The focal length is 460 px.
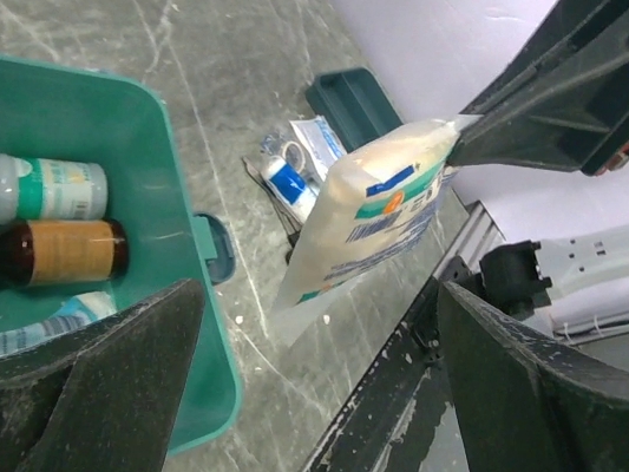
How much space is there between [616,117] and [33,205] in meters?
0.33

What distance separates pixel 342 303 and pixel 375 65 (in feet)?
1.69

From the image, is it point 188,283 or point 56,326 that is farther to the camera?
point 56,326

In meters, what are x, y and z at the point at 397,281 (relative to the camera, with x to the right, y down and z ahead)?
(0.107, 0.059, 0.594)

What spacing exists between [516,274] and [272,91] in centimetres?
37.1

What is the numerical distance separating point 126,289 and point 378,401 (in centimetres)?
28.6

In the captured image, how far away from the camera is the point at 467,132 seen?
7.11 inches

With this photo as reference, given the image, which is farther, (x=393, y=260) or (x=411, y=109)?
(x=411, y=109)

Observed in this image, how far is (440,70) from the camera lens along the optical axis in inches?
30.83

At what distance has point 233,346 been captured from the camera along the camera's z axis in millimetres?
404

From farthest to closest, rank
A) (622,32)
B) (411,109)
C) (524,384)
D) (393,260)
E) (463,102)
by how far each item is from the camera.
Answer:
(411,109), (463,102), (393,260), (622,32), (524,384)

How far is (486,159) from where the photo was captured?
19.4 centimetres

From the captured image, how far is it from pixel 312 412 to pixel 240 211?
206 millimetres

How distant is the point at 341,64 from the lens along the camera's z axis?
718 millimetres

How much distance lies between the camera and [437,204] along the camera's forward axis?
20.8cm

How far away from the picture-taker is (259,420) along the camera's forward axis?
393mm

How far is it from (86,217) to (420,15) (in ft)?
2.15

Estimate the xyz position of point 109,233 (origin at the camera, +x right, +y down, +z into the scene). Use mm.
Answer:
(-141, -2, 323)

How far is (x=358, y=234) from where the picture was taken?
17.2cm

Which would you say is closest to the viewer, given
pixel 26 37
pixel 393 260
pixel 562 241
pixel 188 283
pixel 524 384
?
pixel 524 384

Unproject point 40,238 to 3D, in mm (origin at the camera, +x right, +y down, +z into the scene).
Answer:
(-170, 2, 292)

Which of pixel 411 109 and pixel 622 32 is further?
pixel 411 109

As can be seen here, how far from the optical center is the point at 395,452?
1.549 feet
